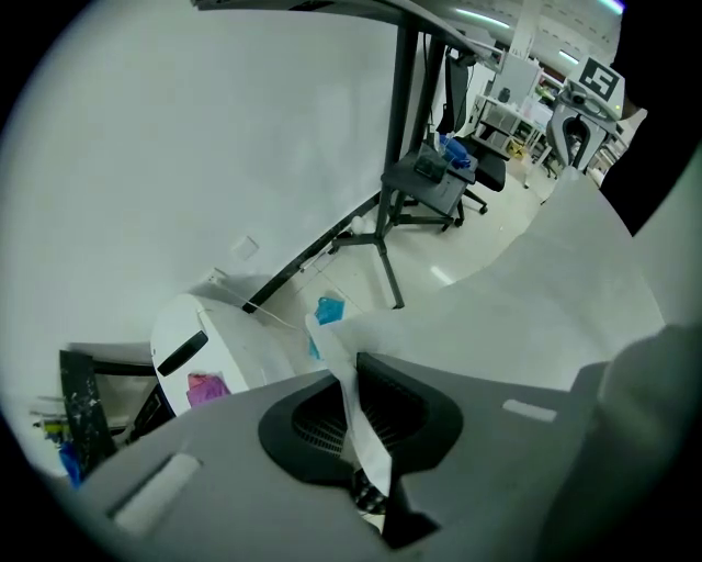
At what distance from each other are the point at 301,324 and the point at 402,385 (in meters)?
0.923

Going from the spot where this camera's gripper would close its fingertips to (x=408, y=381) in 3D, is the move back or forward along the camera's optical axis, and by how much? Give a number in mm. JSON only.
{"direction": "back", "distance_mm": 40}

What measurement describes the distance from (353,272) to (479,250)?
94.5 cm

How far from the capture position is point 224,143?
0.311m

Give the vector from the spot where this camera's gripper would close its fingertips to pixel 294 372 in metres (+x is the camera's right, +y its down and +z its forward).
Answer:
(-0.325, 0.466, 0.678)

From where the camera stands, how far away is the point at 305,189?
0.661 m

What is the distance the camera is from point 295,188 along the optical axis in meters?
0.619

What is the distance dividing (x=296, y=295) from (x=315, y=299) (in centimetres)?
11.9

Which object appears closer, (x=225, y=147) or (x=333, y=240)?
(x=225, y=147)

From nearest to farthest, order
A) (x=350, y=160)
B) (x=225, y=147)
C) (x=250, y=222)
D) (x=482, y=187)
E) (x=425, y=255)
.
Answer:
(x=225, y=147), (x=250, y=222), (x=350, y=160), (x=425, y=255), (x=482, y=187)

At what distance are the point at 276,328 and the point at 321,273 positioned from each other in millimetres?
424

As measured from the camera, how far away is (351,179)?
825mm

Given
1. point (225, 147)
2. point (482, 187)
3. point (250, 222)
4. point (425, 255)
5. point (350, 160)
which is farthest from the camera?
point (482, 187)

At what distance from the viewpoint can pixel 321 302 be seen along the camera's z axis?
845mm

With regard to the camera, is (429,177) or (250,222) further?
(250,222)

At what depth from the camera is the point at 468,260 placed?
3.347 feet

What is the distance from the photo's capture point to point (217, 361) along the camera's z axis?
375mm

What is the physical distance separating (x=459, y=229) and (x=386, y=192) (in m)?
0.811

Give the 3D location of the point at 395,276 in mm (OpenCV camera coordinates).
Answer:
(255, 1, 995)

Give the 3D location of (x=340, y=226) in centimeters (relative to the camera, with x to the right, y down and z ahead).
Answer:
(-8.5, -31.9, 104.6)

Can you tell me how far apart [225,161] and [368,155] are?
27.28 inches

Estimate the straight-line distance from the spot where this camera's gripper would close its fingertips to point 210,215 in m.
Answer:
0.616

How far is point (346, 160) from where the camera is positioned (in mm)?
704

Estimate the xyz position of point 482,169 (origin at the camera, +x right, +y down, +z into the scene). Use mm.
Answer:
(766, -635, 741)

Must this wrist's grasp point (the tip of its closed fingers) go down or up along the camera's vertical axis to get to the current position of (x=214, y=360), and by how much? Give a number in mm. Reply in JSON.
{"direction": "down", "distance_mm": 198}

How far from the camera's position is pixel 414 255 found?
1.045 meters

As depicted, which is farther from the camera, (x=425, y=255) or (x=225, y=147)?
(x=425, y=255)
